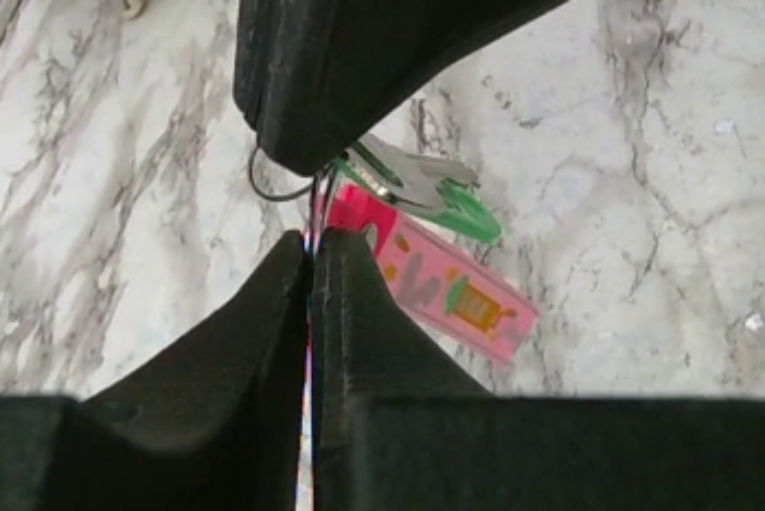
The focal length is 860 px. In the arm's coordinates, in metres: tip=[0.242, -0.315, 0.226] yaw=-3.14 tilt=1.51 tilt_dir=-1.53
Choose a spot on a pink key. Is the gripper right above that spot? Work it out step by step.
Pink key: at (452, 290)
Spot straight below the gripper: (643, 503)
Gap right in the picture ≈ 0.007 m (measured parallel to the ground, though from here the point appears left of the landing spot)
Gap up in the picture ≈ 0.007 m
Picture right, in the arm's axes = (cos(yaw), sin(yaw)) = (cos(-3.14), sin(-3.14)) = (-1.000, -0.002)
Picture up, in the arm's axes = (-sin(yaw), cos(yaw)) = (0.002, -1.000)
Move = gap right * picture right + gap up * picture up = 0.007 * (-1.000, -0.002) + 0.007 * (0.002, -1.000) = (-0.007, -0.007) m
New position = tip + move = (0.242, -0.315) + (-0.007, -0.007) = (0.235, -0.322) m
Distance to move = sqrt((-0.007)^2 + (-0.007)^2) = 0.010 m
Lined up (within 0.02 m)? 0.010 < 0.02, so yes
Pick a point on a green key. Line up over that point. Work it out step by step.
Green key: at (435, 200)
Spot straight below the gripper: (643, 503)
Gap right in the picture ≈ 0.013 m (measured parallel to the ground, though from here the point appears left of the landing spot)
Gap up in the picture ≈ 0.018 m
Picture right, in the arm's axes = (cos(yaw), sin(yaw)) = (cos(-3.14), sin(-3.14)) = (-1.000, -0.002)
Picture up, in the arm's axes = (-sin(yaw), cos(yaw)) = (0.002, -1.000)
Move = gap right * picture right + gap up * picture up = 0.013 * (-1.000, -0.002) + 0.018 * (0.002, -1.000) = (-0.013, -0.018) m
New position = tip + move = (0.242, -0.315) + (-0.013, -0.018) = (0.229, -0.333) m
Distance to move = sqrt((-0.013)^2 + (-0.018)^2) = 0.022 m
Already lined up (within 0.02 m)? 0.022 >= 0.02, so no
